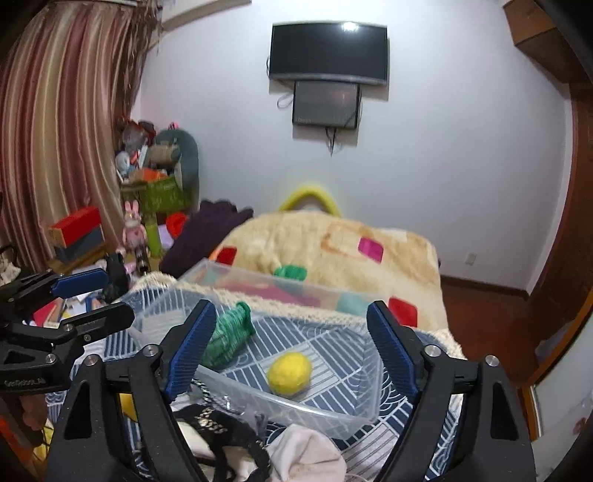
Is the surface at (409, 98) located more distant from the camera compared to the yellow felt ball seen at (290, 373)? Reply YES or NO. YES
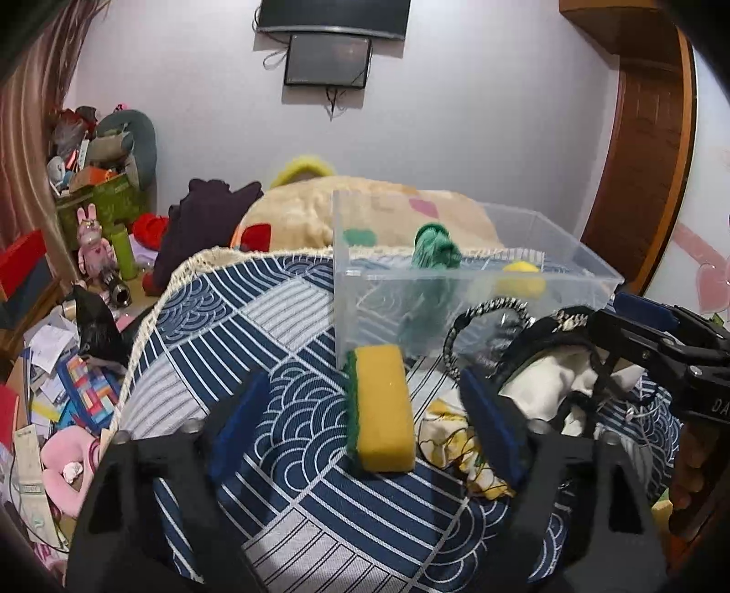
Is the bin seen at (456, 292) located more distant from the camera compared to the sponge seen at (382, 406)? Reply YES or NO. YES
